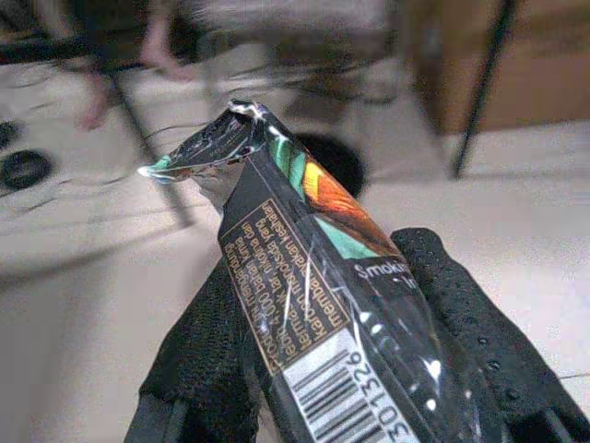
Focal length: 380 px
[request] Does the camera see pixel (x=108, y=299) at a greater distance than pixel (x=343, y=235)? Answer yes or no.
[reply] Yes.
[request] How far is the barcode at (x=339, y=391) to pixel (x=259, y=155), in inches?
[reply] 1.7 in.
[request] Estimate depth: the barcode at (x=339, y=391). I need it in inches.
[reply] 2.3 in.
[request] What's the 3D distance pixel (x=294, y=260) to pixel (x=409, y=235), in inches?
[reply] 1.2 in.
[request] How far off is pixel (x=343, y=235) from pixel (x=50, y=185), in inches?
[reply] 46.4 in.
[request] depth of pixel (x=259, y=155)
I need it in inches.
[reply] 2.9 in.
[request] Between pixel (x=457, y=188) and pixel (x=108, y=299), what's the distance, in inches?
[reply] 32.3 in.
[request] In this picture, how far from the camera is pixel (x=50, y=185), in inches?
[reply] 40.0 in.
